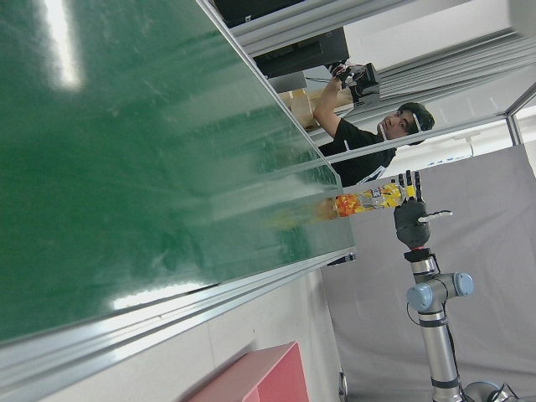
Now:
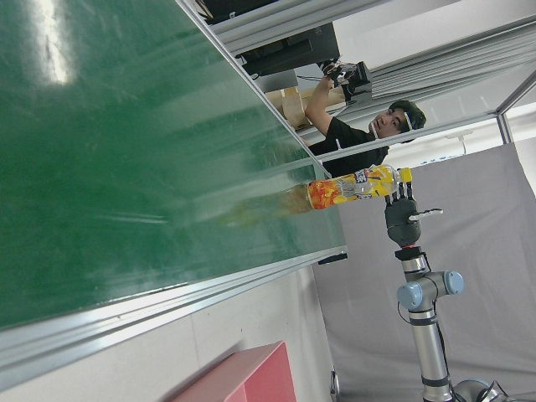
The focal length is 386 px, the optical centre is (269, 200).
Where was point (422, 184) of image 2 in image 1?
[431, 185]
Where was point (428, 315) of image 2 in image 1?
[438, 316]
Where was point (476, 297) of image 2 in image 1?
[485, 299]
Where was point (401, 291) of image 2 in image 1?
[411, 292]
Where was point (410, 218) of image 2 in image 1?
[420, 219]
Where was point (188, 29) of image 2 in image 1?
[210, 31]
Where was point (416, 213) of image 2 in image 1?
[425, 214]
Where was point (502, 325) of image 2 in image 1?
[512, 327]
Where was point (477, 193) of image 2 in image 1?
[487, 194]
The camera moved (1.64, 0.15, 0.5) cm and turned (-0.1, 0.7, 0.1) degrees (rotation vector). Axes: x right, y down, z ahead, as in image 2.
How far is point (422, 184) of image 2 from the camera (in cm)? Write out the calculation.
Same point in image 1: (431, 185)
Lens distortion: small
Without the rotation = (431, 185) rotated by (0.1, -0.7, -0.1) degrees = (425, 184)
Parallax in x = 425 - 422 = 3 px, too small to triangulate
Depth by eye ≈ 165.3 cm
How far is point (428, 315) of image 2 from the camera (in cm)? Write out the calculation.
Same point in image 1: (438, 316)
Lens distortion: small
Without the rotation = (438, 316) rotated by (0.1, -0.7, -0.1) degrees = (433, 314)
Parallax in x = 433 - 428 = 5 px, too small to triangulate
Depth by eye ≈ 116.2 cm
